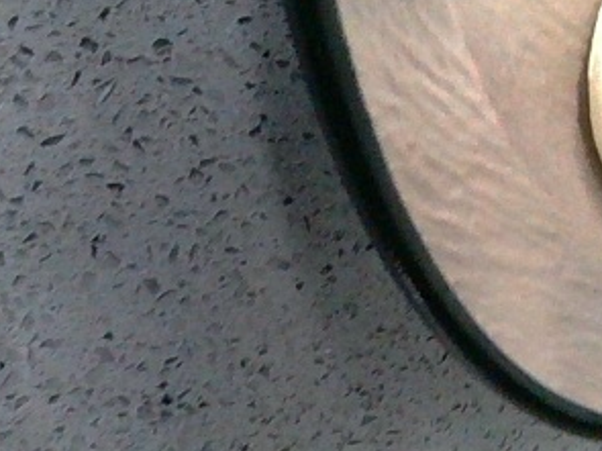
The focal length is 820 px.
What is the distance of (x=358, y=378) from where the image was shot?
0.535 feet

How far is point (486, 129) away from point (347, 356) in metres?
0.063

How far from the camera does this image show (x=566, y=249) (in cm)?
13.1

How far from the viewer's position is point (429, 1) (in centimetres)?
10.1

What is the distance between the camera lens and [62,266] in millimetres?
121

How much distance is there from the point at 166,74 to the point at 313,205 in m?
0.037

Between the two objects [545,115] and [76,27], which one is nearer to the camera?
[76,27]

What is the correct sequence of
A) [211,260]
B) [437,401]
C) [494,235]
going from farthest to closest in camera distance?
[437,401]
[211,260]
[494,235]

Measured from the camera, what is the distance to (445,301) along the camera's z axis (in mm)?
101

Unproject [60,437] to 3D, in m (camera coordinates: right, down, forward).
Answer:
(-0.039, 0.034, 0.126)

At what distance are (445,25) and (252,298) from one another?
60mm

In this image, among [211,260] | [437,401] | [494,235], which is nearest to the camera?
[494,235]

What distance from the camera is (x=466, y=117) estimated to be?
10.8 cm

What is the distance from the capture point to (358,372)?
16.3cm

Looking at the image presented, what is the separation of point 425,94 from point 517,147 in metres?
0.029

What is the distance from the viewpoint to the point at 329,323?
0.155 meters

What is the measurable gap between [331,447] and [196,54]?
0.083 meters

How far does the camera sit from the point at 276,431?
0.153 m

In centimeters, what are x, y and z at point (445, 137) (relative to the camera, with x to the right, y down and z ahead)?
(1.8, -1.1, 10.4)

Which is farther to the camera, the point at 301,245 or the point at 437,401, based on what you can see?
the point at 437,401

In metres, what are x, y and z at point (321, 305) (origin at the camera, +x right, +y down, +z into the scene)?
(0.004, 0.015, 0.153)

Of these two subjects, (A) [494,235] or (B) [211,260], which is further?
(B) [211,260]

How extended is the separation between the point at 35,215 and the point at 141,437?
4.4 centimetres
